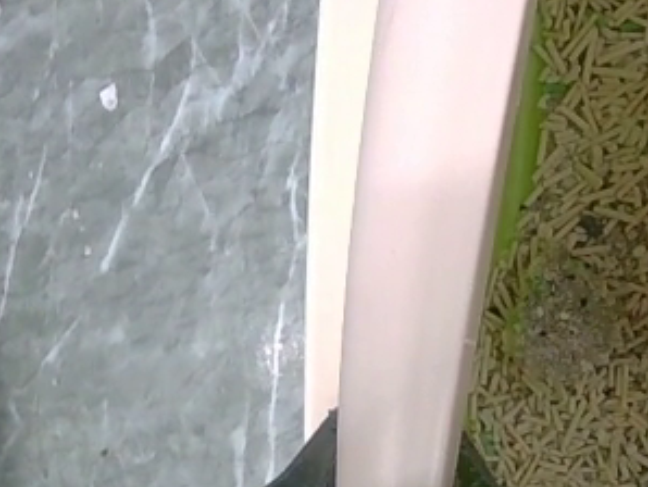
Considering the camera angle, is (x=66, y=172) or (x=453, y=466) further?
(x=66, y=172)

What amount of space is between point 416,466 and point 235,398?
0.789ft

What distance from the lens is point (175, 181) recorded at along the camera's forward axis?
1.118ft

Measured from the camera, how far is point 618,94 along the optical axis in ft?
0.892

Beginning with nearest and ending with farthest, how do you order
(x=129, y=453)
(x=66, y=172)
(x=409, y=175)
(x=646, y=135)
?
(x=409, y=175) < (x=646, y=135) < (x=129, y=453) < (x=66, y=172)

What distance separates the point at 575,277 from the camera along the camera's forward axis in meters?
0.267

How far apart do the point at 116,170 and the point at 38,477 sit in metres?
0.126

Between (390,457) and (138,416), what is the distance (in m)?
0.265

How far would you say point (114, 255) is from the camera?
0.347 metres

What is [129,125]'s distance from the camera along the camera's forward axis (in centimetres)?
35.2

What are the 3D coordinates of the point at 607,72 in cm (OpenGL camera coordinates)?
(9.2, 5.6, -27.4)

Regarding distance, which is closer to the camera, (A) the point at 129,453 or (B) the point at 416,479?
(B) the point at 416,479

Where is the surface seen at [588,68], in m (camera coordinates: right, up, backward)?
(0.087, 0.057, -0.276)

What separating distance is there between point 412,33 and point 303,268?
0.244 m

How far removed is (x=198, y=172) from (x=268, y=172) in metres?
0.029

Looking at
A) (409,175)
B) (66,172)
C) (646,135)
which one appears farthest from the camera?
(66,172)

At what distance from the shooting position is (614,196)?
0.876 feet

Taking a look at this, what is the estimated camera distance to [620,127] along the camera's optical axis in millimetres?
270

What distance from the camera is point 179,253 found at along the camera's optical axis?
33.6 cm

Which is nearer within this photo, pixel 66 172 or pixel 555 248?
pixel 555 248

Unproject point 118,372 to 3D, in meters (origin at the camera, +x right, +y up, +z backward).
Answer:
(-0.079, -0.051, -0.341)

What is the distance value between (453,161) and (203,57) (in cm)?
27.9

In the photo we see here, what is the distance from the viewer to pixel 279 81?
32.9 cm
